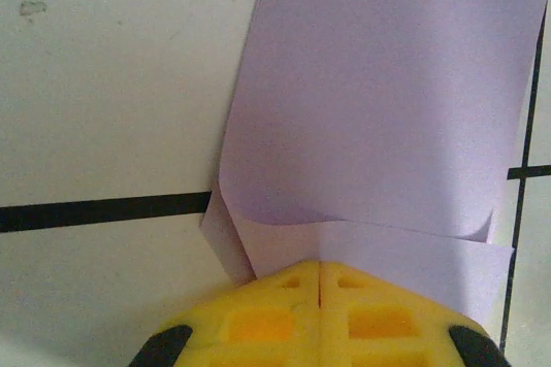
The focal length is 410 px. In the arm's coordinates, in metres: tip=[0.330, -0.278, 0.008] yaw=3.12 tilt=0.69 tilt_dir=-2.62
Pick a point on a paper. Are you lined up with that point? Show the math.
Paper: pixel (367, 148)
Going straight down, the gripper lands at: (310, 279)
Gap right in the picture: about 0.016 m
Gap up in the picture: about 0.029 m
Picture right, in the arm's axes = (cos(yaw), sin(yaw)) = (cos(3.12), sin(3.12)) = (-1.000, 0.022)
Picture up, in the arm's axes = (-sin(yaw), cos(yaw)) = (-0.022, -1.000)
Move = gap right * picture right + gap up * picture up = 0.016 * (-1.000, 0.022) + 0.029 * (-0.022, -1.000) = (-0.017, -0.029) m
New position = tip + move = (0.330, -0.278) + (-0.017, -0.029) = (0.313, -0.307) m
Distance to move = sqrt((-0.017)^2 + (-0.029)^2) = 0.034 m
Lined up (within 0.02 m)? 0.034 >= 0.02, so no
